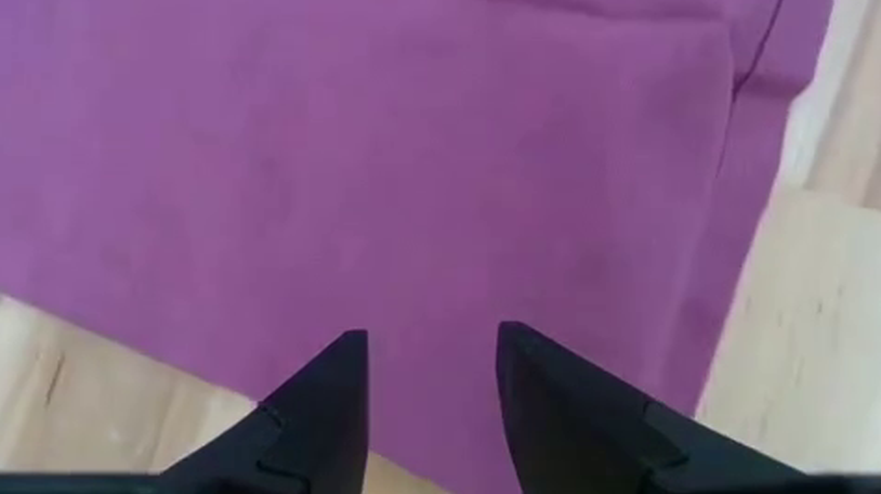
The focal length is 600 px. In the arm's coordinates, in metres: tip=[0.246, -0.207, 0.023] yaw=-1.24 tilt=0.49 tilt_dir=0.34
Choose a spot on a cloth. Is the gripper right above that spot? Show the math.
Cloth: at (262, 130)
Where the gripper would land: (417, 351)
Offset right in the picture ≈ -0.038 m
Offset up in the picture ≈ 0.054 m
Picture right, in the arm's axes = (cos(yaw), sin(yaw)) = (cos(-1.24), sin(-1.24)) = (0.325, -0.946)
Picture up, in the arm's axes = (-sin(yaw), cos(yaw)) = (0.946, 0.325)
Move = offset right · picture right + offset up · picture up = -0.038 · (0.325, -0.946) + 0.054 · (0.946, 0.325) = (0.039, 0.053) m
Goal = tip + move = (0.246, -0.207) + (0.039, 0.053) = (0.285, -0.154) m
Length of the move = √(0.039² + 0.053²) = 0.066 m
Lined up (within 0.02 m)? 0.066 ≥ 0.02, so no
